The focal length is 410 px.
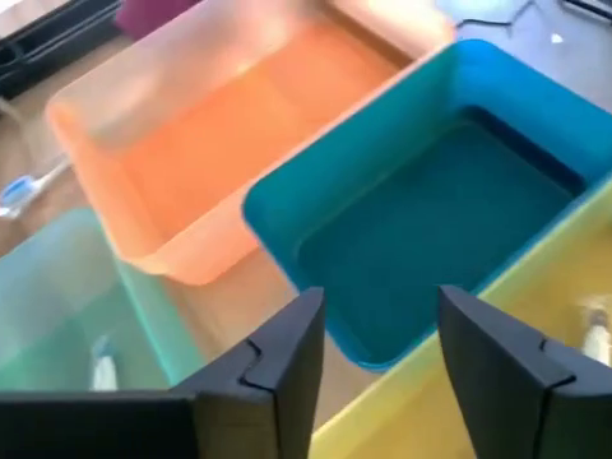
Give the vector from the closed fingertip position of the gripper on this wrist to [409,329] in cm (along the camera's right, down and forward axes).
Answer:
(4.0, 4.1, 13.4)

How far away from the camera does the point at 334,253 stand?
27.7 centimetres

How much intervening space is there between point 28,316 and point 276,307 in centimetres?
17.7

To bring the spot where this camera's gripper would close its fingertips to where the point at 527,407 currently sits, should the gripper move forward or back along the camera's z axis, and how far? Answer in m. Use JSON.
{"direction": "back", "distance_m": 0.047}

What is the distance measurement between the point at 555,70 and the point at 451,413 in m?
1.437

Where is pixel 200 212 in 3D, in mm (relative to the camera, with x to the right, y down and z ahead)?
(-79, -13, 324)

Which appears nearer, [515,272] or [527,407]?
[527,407]

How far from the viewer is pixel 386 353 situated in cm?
23.9

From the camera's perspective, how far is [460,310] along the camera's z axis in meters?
0.085

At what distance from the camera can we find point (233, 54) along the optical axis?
0.374 m

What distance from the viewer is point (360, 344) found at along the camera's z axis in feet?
0.799

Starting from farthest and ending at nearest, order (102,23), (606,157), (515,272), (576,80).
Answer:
(576,80)
(102,23)
(606,157)
(515,272)

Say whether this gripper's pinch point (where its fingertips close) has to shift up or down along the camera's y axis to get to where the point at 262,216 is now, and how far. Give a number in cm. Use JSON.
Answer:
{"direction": "up", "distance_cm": 2.6}

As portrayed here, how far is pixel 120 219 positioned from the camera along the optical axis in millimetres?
280

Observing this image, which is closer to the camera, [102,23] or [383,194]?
[383,194]

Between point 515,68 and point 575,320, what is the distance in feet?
0.497

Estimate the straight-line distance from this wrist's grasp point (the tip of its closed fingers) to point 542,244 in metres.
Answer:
0.111

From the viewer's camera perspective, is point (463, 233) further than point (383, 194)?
No

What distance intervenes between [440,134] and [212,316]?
8.03 inches

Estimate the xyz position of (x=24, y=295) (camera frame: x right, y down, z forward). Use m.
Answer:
(-0.186, 0.044, 0.294)

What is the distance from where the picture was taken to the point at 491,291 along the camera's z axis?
0.581 feet

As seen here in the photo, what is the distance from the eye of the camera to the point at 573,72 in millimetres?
1256

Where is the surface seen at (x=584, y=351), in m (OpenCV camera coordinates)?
(0.149, 0.065, 0.206)

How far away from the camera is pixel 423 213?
10.75 inches

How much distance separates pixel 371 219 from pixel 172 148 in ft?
0.613

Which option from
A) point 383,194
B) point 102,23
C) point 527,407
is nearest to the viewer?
point 527,407

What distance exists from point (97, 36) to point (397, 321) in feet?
1.424
